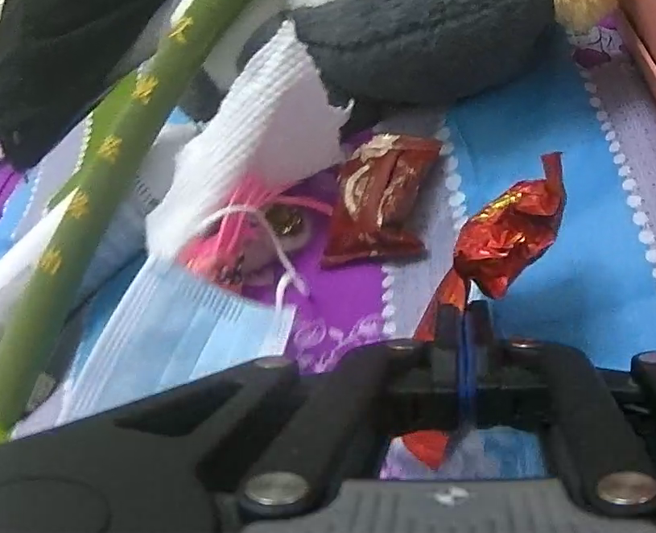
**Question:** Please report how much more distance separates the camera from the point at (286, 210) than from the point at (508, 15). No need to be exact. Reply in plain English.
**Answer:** How much farther the point at (286, 210) is than the point at (508, 15) from the camera: 7 cm.

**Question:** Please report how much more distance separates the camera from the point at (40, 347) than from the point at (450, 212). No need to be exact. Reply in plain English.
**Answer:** How much farther the point at (40, 347) is than the point at (450, 212) from the camera: 6 cm.

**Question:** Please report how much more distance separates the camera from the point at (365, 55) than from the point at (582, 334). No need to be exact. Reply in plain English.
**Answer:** How much farther the point at (365, 55) is than the point at (582, 334) from the camera: 8 cm.

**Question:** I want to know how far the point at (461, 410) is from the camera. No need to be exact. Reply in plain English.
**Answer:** The point at (461, 410) has a depth from the camera of 10 cm.

